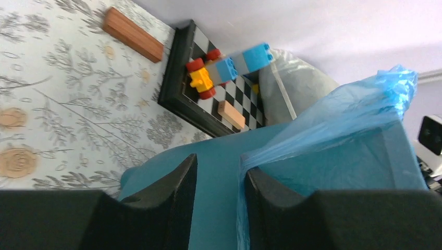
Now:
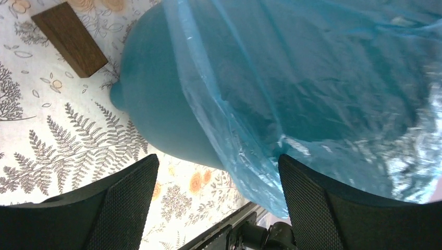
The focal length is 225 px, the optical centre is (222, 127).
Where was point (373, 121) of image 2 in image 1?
moved
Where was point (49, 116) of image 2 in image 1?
out of view
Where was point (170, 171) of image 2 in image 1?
out of view
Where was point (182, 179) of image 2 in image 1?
out of view
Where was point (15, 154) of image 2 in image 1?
out of view
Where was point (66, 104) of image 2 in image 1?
out of view
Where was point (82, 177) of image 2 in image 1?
out of view
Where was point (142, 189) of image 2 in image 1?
on the gripper
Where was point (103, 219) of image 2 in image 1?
on the gripper
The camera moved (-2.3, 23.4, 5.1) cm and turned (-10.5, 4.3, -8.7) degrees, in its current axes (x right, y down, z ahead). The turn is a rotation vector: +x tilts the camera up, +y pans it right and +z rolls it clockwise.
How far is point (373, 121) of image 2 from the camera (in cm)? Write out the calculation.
In image 1: it moved, so can't triangulate
Depth by eye ≈ 11.0 cm
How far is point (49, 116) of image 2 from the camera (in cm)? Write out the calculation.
In image 1: out of view, so can't triangulate
Depth by eye ≈ 20.0 cm
